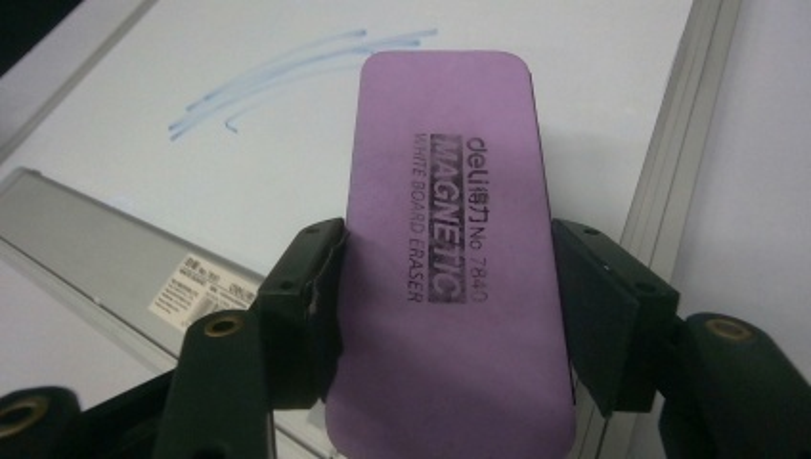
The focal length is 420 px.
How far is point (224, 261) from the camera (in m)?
0.193
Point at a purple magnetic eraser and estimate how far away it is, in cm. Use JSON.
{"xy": [452, 389], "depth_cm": 8.2}
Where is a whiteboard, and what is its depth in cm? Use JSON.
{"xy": [232, 176], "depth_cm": 22.5}
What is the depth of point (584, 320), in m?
0.081
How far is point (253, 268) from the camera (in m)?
0.190
